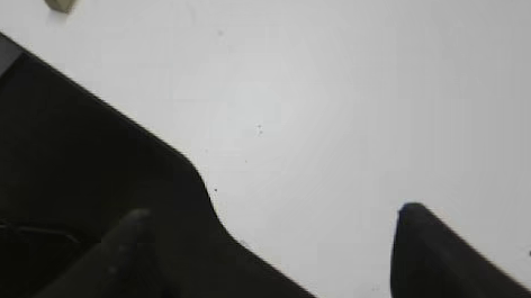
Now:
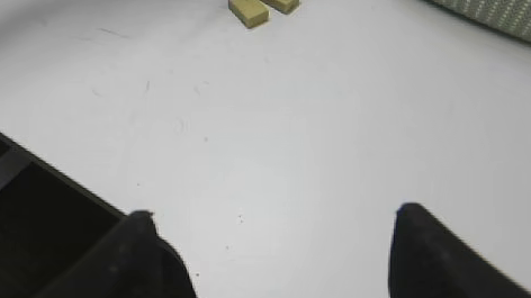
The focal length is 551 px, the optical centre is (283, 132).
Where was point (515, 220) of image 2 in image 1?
out of view
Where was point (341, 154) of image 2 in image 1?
[373, 54]
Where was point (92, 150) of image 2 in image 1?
[95, 47]
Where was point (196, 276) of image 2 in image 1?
[214, 191]
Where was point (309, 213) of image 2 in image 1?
[335, 122]
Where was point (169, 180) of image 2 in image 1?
[181, 83]
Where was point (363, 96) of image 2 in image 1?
out of view
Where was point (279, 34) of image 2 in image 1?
out of view
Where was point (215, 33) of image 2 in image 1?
out of view
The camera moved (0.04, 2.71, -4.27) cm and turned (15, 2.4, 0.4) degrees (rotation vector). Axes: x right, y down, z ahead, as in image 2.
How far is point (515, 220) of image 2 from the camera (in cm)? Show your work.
In image 1: out of view, so can't triangulate
Estimated depth ≈ 37.6 cm
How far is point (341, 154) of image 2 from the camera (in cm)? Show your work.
In image 1: (373, 54)
Lens distortion: small
With the camera's turn undone = (373, 54) rotated by (-15, -2.4, -0.4) degrees = (349, 199)
Parallax in y = 199 - 154 = 45 px
Pixels from centre = 199 - 132 = 67 px
Depth = (focal length × move down - pixels from centre × move ahead) / parallax = (551 × 2.71 - 67 × (-4.27)) / 45 = (1493.21 - (-286.09)) / 45 = 1779.3 / 45 = 39.5 cm
